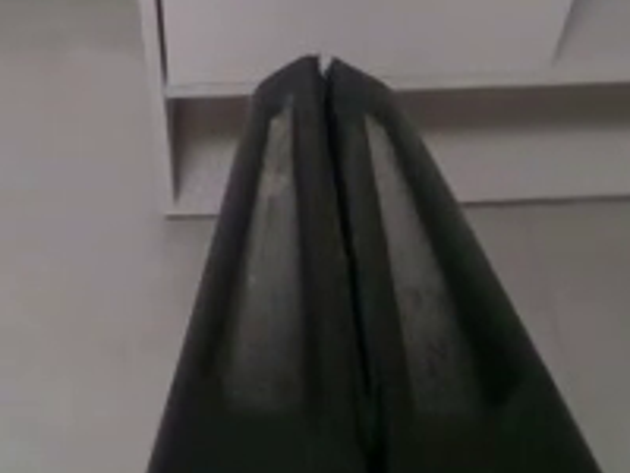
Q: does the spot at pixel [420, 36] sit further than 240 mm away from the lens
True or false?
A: True.
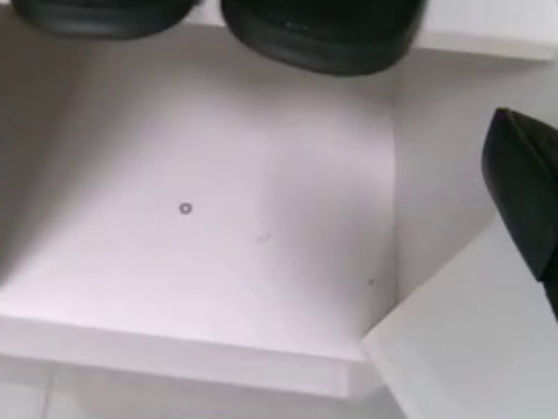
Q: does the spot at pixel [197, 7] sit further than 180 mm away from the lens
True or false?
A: True.
